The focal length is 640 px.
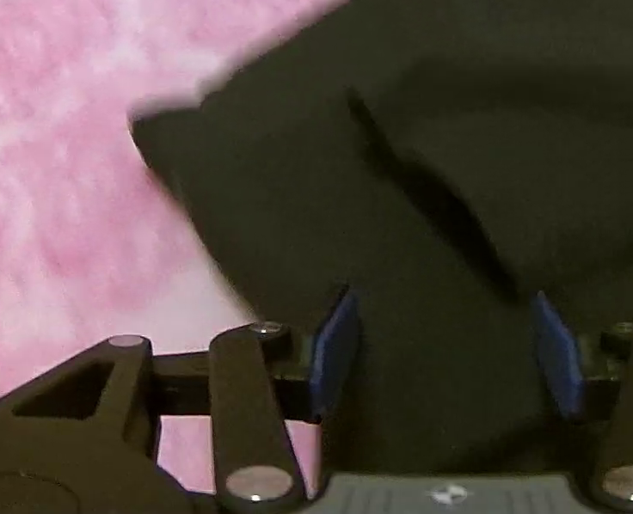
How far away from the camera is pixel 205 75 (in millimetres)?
279

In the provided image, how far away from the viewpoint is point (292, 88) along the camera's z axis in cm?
24.1

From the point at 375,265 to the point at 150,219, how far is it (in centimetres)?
9.4

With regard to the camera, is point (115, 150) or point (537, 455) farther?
point (115, 150)

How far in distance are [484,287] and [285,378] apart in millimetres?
94

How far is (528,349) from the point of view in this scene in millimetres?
168

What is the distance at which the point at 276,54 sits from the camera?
0.847 ft

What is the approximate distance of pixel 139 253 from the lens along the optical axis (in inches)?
9.04

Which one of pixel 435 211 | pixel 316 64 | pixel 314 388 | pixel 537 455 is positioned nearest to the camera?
pixel 314 388

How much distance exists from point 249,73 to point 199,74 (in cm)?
3.9

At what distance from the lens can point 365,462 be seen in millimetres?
161

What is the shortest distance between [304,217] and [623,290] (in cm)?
10.1

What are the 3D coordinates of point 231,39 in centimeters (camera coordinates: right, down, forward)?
(-4.2, -10.0, 29.1)

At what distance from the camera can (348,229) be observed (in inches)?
7.84

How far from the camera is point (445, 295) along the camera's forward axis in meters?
0.18

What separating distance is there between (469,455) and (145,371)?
0.09 m

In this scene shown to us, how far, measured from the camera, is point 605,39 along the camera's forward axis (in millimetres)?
223

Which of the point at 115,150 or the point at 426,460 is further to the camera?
the point at 115,150

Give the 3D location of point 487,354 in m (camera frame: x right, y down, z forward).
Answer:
(0.045, 0.027, 0.170)

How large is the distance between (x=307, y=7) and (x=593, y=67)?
0.15 meters

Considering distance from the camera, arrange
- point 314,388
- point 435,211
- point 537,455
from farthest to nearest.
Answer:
point 435,211, point 537,455, point 314,388

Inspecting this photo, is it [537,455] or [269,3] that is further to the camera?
[269,3]

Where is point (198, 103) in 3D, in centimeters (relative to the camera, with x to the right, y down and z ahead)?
(-4.8, -5.9, 24.6)
